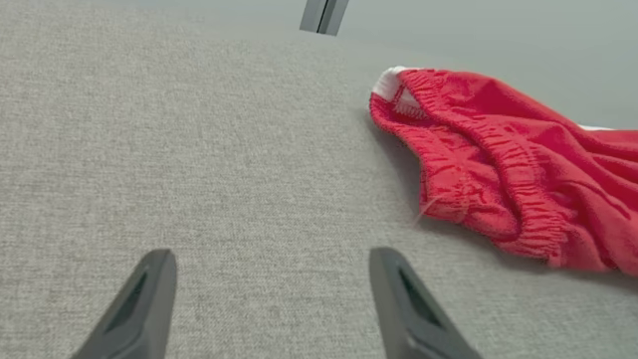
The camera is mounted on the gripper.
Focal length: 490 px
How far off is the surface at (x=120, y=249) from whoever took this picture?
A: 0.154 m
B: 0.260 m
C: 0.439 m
A
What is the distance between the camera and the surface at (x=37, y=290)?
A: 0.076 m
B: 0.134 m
B
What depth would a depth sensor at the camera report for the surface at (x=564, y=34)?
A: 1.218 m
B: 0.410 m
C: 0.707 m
C
